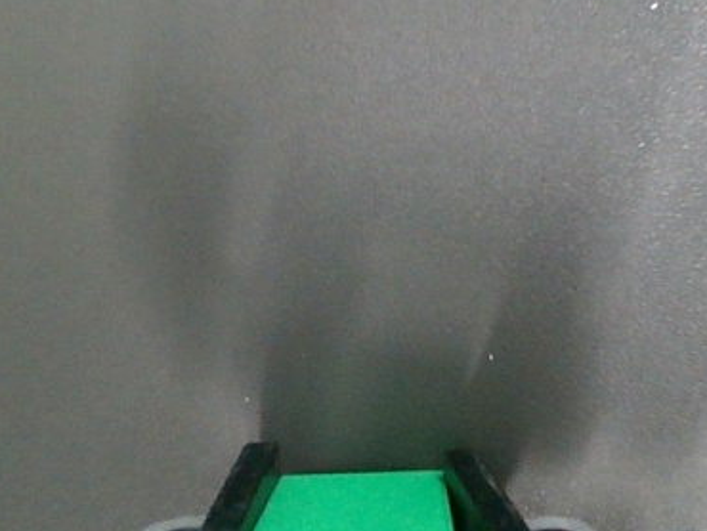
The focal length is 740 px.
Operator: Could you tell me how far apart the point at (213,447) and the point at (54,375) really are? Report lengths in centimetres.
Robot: I'd say 4.3 cm.
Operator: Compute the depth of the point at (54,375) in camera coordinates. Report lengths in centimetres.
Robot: 18.1 cm or so.
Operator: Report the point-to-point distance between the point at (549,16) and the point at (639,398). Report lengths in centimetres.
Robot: I get 7.8 cm.
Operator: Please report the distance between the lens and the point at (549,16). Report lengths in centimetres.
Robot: 14.2 cm or so.
